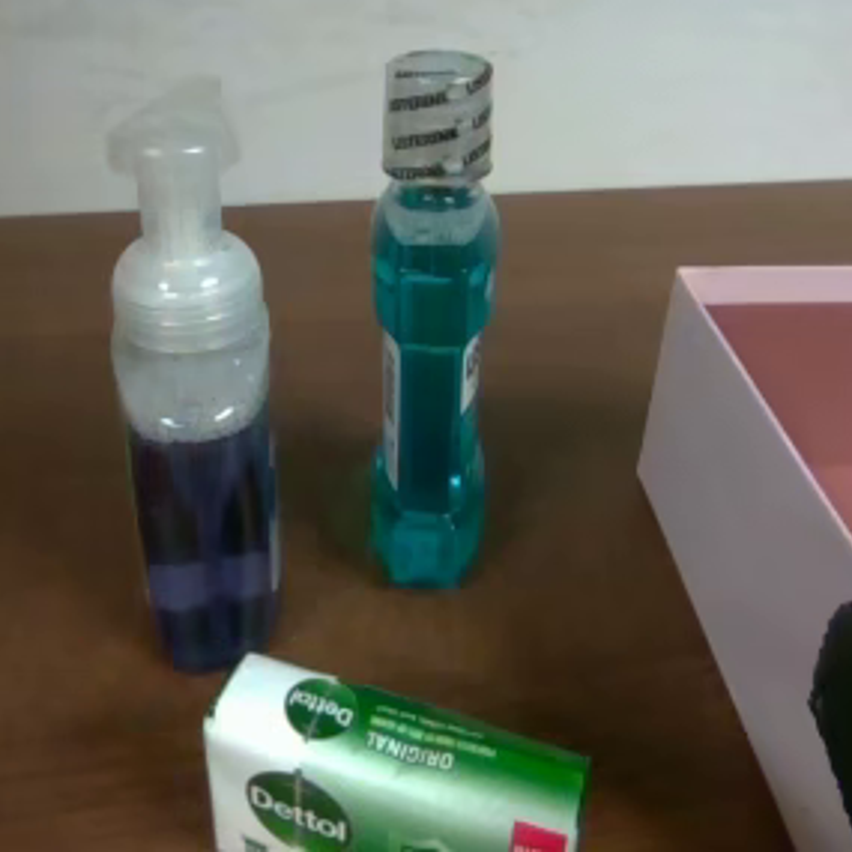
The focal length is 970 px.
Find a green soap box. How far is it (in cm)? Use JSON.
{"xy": [396, 766], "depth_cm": 21.3}
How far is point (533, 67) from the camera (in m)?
0.608
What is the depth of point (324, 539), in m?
0.360
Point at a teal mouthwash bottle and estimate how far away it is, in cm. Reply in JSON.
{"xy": [428, 360], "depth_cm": 28.8}
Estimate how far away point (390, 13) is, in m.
0.581
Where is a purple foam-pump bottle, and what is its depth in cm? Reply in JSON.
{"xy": [198, 434], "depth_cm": 26.4}
